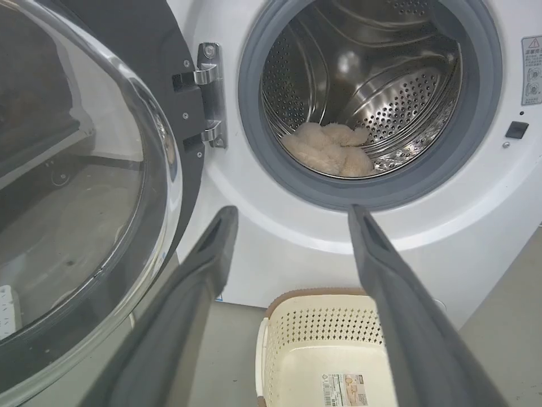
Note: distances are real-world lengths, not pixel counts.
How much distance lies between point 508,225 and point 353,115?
1.520 feet

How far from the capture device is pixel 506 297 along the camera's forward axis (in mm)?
663

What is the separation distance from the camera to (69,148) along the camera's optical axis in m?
0.26

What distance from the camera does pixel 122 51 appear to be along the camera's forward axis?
9.94 inches

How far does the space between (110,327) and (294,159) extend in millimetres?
372

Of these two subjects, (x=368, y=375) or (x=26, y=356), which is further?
(x=368, y=375)

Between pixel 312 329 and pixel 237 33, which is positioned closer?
pixel 237 33

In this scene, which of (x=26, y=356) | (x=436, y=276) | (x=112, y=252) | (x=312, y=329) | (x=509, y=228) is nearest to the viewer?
(x=26, y=356)

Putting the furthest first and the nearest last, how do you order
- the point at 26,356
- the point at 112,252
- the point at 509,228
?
the point at 509,228, the point at 112,252, the point at 26,356

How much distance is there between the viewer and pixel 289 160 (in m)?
0.49

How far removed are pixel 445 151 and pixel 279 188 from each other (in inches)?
10.33

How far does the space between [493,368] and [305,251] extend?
48.1 cm

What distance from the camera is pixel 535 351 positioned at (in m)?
0.55

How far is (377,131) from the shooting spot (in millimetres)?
740

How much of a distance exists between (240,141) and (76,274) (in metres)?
0.26

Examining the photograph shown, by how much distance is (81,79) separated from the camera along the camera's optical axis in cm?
21.2

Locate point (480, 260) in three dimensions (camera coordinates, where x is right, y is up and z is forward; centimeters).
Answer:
(35.6, -9.8, 43.4)

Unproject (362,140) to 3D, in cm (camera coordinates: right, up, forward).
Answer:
(19.7, 13.7, 58.0)

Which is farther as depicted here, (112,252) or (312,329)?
(312,329)

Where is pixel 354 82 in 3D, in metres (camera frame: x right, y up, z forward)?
(0.212, 0.315, 0.687)

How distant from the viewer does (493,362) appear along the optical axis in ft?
1.76

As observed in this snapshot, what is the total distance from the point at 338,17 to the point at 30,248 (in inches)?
27.37

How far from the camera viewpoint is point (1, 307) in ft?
0.90
